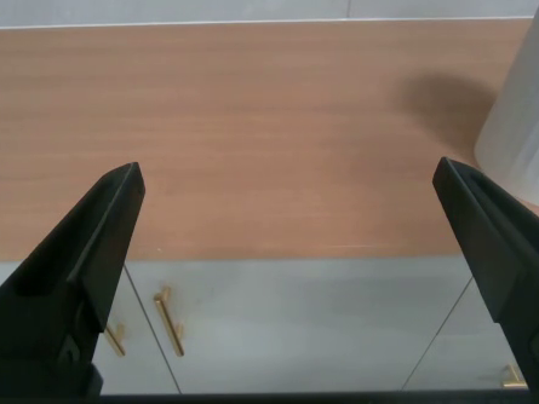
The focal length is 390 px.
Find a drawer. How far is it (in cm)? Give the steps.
Position in the image: (302, 325)
Edges: (154, 328), (441, 323)
Apparent size = sqrt((441 - 154)**2 + (328 - 323)**2) = 287 px
Physical size ~ 37.9 cm
Distance from the camera = focal length * physical size / apparent size = 390 * 37.9 / 287 = 51.5 cm
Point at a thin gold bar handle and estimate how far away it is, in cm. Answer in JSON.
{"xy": [161, 296], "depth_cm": 42.9}
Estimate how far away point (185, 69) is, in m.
0.644
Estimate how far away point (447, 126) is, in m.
0.520
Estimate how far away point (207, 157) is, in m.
0.481
